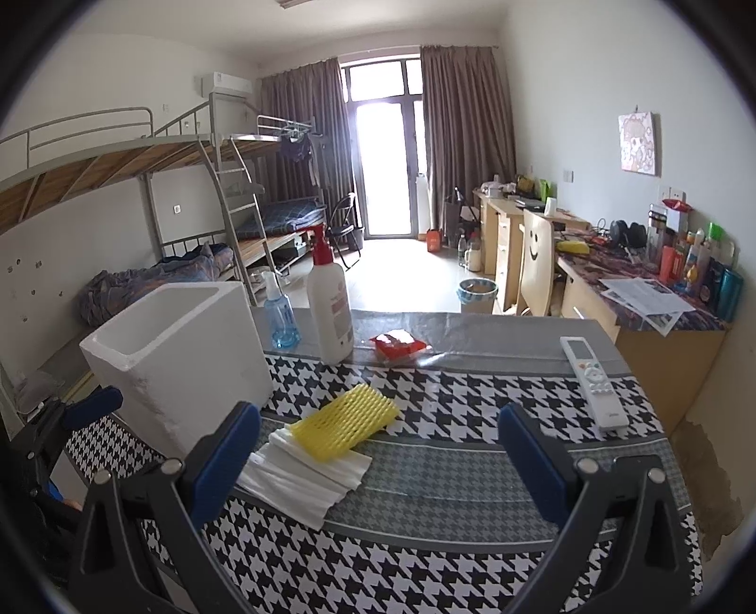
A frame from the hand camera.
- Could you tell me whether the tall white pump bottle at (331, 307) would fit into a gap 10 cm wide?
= yes
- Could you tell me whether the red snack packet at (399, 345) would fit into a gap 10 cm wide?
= yes
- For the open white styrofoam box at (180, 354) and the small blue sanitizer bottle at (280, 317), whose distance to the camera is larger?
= small blue sanitizer bottle
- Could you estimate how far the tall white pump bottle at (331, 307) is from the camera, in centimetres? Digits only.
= 37.8
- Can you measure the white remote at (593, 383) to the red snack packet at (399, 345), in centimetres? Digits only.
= 27.7
